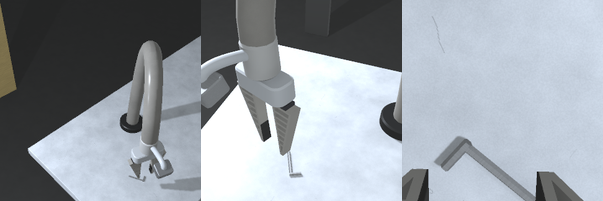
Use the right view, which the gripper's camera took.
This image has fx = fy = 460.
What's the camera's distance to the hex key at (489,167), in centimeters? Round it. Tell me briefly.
The hex key at (489,167) appears at a camera distance of 23 cm.

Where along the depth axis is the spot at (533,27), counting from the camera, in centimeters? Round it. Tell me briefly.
The spot at (533,27) sits 21 cm from the camera.

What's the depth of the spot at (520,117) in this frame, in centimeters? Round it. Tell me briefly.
The distance between the lens and the spot at (520,117) is 23 cm.

